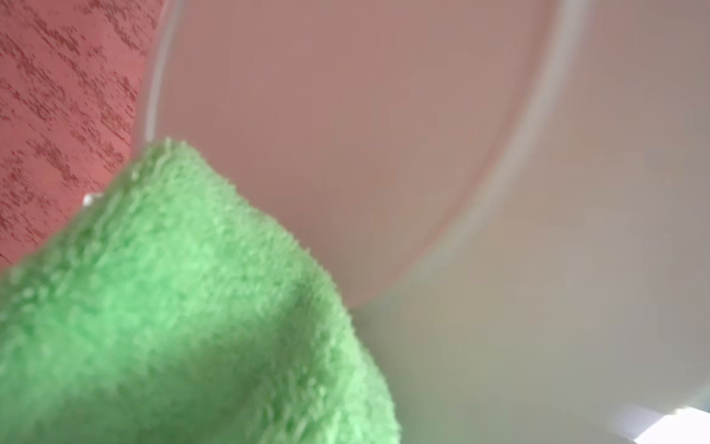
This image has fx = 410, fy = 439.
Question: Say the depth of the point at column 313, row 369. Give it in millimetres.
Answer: It's roughly 59 mm from the lens.

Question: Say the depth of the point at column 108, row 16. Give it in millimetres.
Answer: It's roughly 545 mm from the lens.

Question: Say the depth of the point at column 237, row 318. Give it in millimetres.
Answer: It's roughly 62 mm from the lens.

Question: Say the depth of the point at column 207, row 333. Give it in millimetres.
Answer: It's roughly 59 mm from the lens.

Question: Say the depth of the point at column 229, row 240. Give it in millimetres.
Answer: It's roughly 65 mm from the lens.

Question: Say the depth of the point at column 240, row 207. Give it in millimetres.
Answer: It's roughly 70 mm from the lens.

